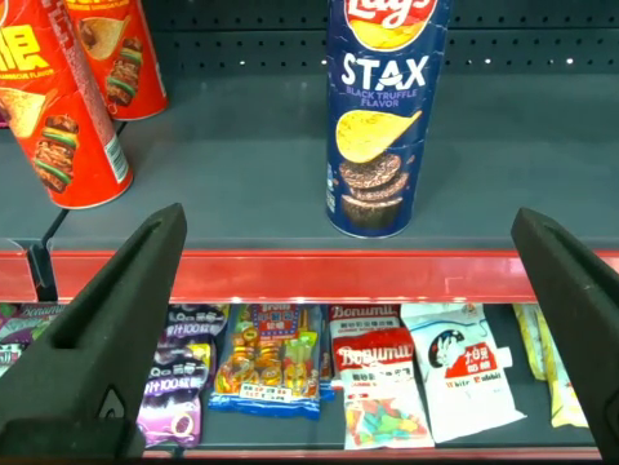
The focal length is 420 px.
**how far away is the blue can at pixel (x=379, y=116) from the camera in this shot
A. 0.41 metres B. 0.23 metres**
B. 0.23 metres

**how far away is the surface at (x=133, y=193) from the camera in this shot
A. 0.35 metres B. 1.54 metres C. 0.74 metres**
A. 0.35 metres

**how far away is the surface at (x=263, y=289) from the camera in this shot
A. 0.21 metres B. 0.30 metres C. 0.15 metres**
B. 0.30 metres

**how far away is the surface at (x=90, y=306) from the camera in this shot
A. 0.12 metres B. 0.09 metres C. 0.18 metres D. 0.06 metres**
B. 0.09 metres

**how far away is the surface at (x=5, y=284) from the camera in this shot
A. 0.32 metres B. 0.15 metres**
A. 0.32 metres

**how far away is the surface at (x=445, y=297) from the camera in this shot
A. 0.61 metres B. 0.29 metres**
B. 0.29 metres

